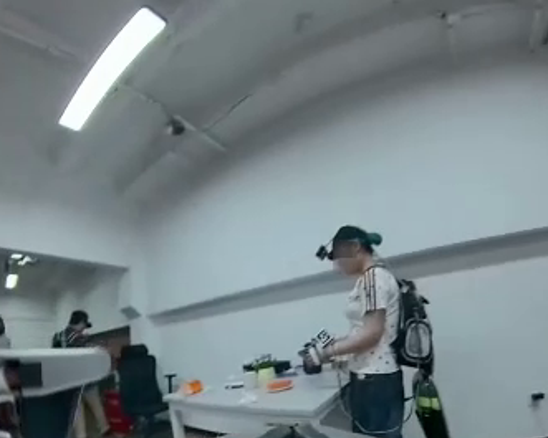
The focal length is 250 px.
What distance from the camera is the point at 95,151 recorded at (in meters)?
2.756

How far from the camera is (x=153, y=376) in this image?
7.429 feet

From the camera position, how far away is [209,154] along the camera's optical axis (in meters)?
2.936

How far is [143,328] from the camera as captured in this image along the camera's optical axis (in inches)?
108.54

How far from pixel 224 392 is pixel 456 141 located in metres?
2.319

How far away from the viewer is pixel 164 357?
104.10 inches

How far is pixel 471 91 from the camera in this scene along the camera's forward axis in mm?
1683

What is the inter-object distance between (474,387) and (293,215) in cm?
189.4

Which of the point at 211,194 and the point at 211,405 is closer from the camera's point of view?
the point at 211,405

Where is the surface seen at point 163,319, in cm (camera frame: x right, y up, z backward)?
(-140.9, -117.8, -281.6)

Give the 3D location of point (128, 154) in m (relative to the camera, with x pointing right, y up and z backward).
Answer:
(-1.727, 0.846, -2.934)

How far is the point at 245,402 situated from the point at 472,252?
1700 millimetres

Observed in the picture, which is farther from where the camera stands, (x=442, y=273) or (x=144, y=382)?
(x=144, y=382)

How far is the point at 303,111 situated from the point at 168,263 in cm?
218.6

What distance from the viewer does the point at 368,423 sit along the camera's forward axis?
75.9 centimetres

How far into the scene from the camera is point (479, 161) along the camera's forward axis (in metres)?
1.508

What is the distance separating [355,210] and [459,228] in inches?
29.48

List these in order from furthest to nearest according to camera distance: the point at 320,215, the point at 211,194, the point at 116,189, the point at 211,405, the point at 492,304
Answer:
the point at 116,189, the point at 211,194, the point at 320,215, the point at 492,304, the point at 211,405

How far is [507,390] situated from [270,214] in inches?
90.51

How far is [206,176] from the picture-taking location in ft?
9.503

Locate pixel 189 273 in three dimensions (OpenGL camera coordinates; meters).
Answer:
(-0.915, -0.552, -2.605)

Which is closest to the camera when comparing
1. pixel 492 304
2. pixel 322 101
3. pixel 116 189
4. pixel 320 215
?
pixel 492 304

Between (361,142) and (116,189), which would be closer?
(361,142)
